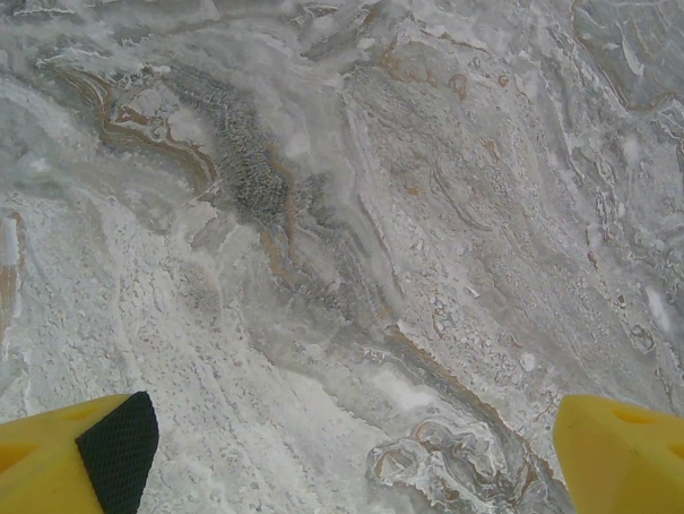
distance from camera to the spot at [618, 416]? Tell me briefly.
In this image, the depth of the spot at [618, 416] is roughly 78 millimeters.
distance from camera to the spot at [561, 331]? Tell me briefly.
In this image, the depth of the spot at [561, 331] is roughly 266 millimeters.
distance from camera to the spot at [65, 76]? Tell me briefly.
In this image, the depth of the spot at [65, 76] is roughly 196 millimeters.
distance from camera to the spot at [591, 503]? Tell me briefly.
In this image, the depth of the spot at [591, 503] is roughly 80 millimeters.
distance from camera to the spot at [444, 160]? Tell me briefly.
In this image, the depth of the spot at [444, 160] is roughly 254 millimeters.
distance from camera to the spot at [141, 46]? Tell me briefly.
In this image, the depth of the spot at [141, 46] is roughly 208 millimeters.
